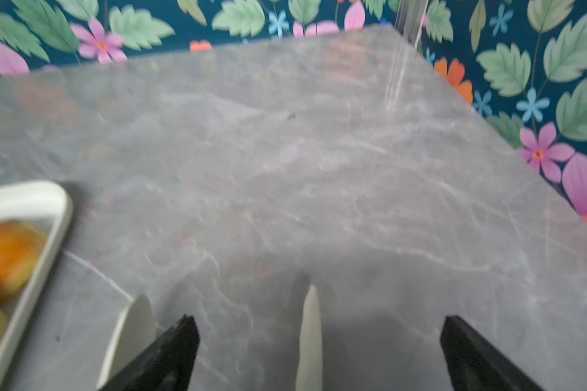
[request] Give the horizontal offset in the image from the fingertips to the white tray seen at <36, 202>. Roughly is fine.
[reply] 8in to the left.
[request] Along the gripper's forward direction, how far do the fingertips have left to the white tray seen at <36, 202>? Roughly is fine.
[reply] 4in.
